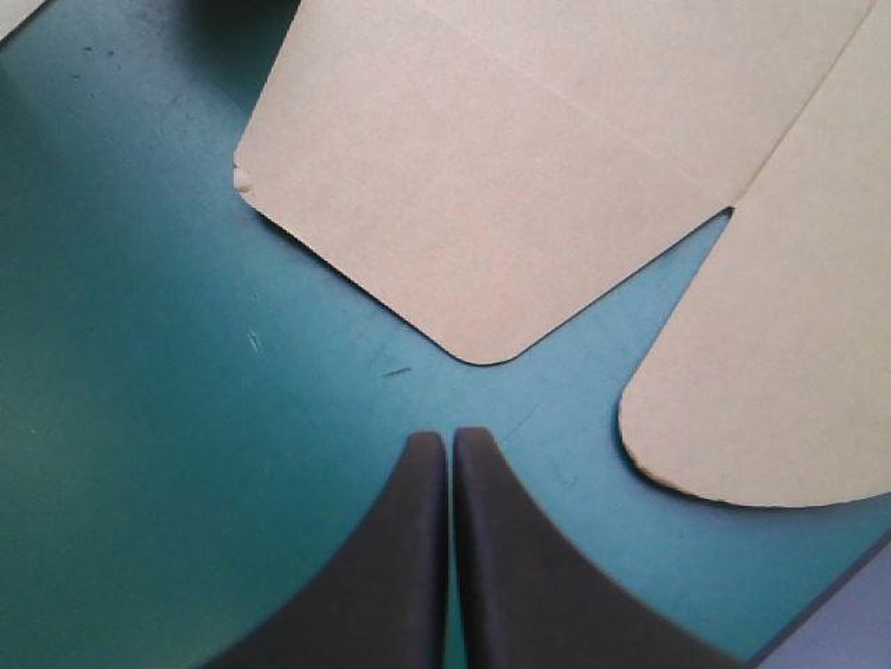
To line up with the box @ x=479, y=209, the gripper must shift right.
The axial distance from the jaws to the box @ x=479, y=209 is 145 millimetres.
